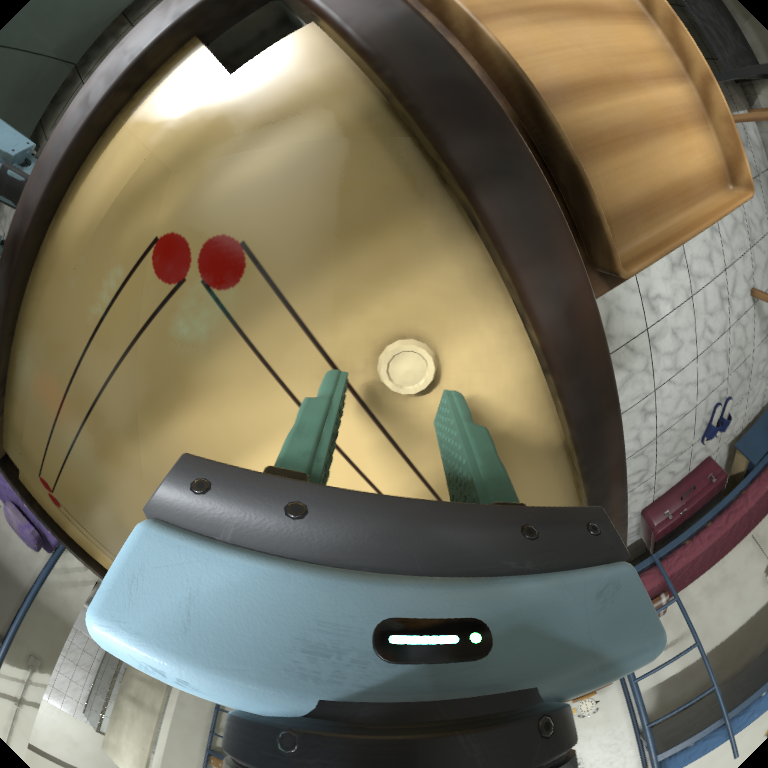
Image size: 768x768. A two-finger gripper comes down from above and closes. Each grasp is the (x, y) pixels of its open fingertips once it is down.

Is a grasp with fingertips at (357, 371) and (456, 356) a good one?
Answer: Yes

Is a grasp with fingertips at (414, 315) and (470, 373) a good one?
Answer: No

